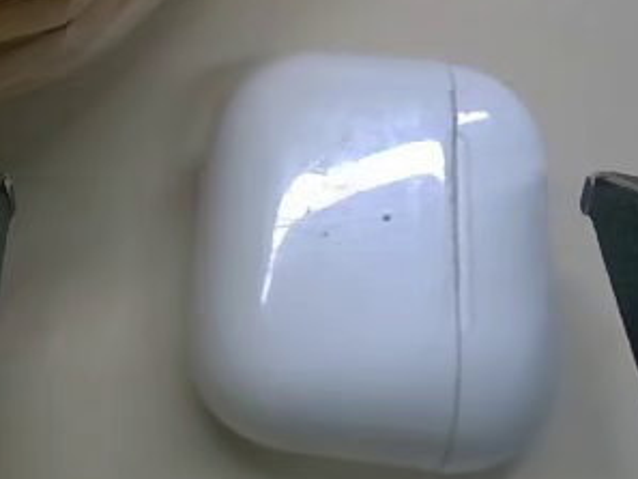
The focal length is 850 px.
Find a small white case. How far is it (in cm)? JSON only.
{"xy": [377, 258], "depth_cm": 9.9}
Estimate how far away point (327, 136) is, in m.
0.108
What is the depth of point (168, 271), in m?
0.117
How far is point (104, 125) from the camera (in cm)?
12.8
